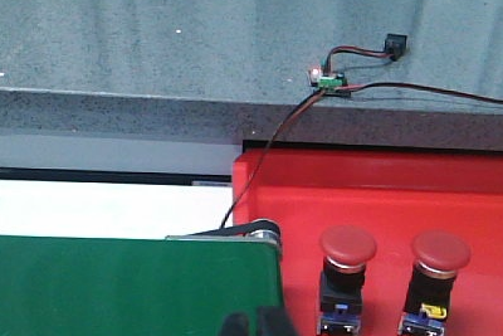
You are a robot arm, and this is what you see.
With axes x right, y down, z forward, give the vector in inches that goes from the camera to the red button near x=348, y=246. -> [2.6, 1.4, 16.1]
